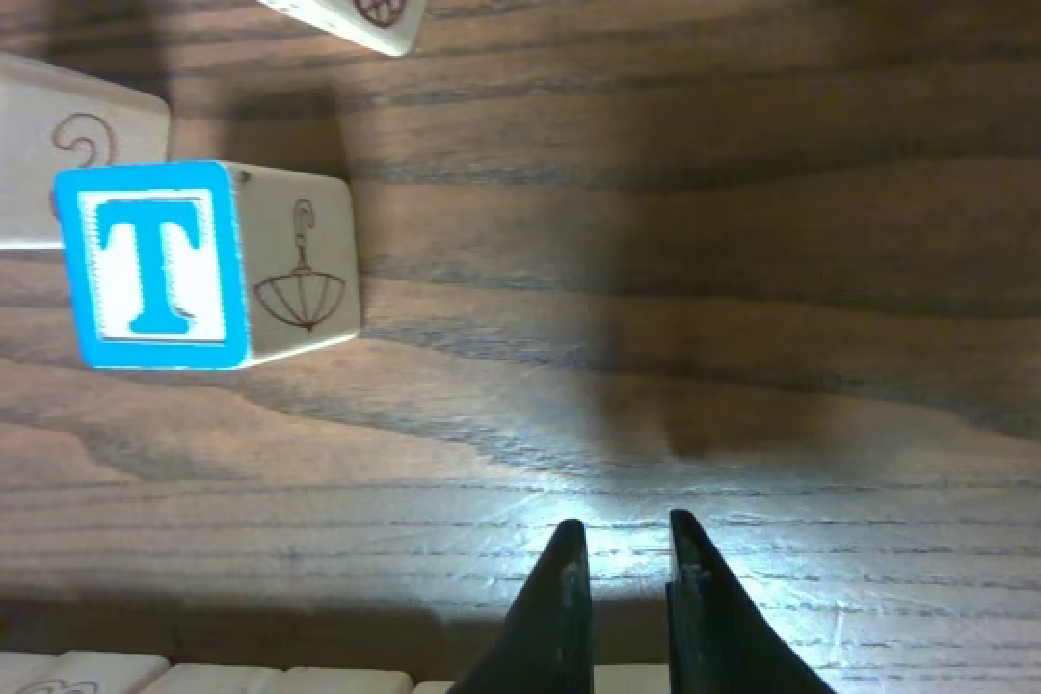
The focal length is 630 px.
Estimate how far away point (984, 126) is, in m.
0.096
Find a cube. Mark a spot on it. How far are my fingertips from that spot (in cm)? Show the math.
Where the fingertips would meet: pixel (609, 573), depth ≈ 9.5 cm
Cube: pixel (207, 241), depth ≈ 9.0 cm
Forward = object depth - fingertip depth = 9.0 - 9.5 = -0.5 cm
Right of the fingertips ≈ -5.8 cm
Down from the fingertips ≈ -5.0 cm
Total distance = √(forward² + right² + down²) = √((-0.5)² + (-5.8)² + (-5.0)²) = 7.7 cm
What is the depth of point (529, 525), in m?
0.121
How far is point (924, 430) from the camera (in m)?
0.105
